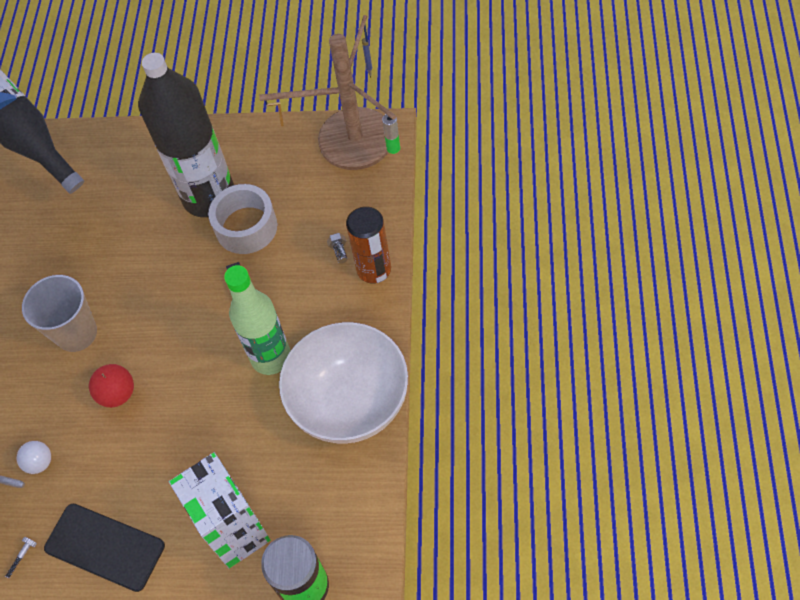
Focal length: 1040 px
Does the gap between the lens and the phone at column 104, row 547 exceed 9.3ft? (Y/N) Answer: N
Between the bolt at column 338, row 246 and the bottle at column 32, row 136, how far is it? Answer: 1.6ft
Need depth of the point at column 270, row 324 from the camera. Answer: 4.6ft
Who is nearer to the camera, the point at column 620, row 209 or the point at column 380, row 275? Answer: the point at column 380, row 275
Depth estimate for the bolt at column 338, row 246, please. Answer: 5.2ft
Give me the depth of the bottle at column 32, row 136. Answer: 5.1ft
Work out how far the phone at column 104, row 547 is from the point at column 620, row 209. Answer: 4.5ft
